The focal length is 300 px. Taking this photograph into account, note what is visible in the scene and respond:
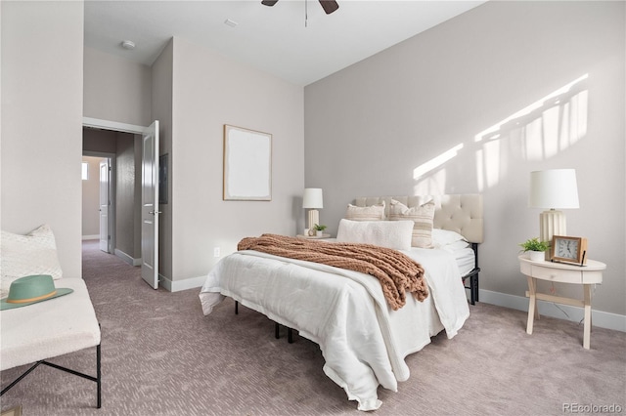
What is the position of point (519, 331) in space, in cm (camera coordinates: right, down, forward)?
(166, 100, 241)

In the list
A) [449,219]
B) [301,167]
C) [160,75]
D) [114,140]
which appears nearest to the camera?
[449,219]

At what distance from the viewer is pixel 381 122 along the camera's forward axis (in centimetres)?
403

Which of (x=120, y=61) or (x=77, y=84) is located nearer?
(x=77, y=84)

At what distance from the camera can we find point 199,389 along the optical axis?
1.67 m

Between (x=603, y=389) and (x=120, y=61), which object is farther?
(x=120, y=61)

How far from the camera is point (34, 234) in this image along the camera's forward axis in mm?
2148

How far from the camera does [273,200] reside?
15.6 ft

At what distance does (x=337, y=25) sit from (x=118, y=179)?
515 cm

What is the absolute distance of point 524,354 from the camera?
204cm

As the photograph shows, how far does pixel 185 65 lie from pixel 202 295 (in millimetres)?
2845

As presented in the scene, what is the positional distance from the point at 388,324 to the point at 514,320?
1.74m

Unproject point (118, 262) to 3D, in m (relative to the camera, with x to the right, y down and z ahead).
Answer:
(-3.51, 0.98, 5.42)

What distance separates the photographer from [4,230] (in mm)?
2104

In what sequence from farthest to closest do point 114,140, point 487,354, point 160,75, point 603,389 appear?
1. point 114,140
2. point 160,75
3. point 487,354
4. point 603,389

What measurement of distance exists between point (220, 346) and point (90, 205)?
8903 mm

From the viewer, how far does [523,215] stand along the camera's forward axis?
2873 millimetres

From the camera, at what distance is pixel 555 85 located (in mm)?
2701

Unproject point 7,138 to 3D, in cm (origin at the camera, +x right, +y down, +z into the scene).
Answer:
(-221, -51, 217)

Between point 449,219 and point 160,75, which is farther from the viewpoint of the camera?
point 160,75

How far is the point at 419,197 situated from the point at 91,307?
3.16 meters

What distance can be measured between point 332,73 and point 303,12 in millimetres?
1513

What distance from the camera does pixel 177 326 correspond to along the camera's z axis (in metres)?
2.54
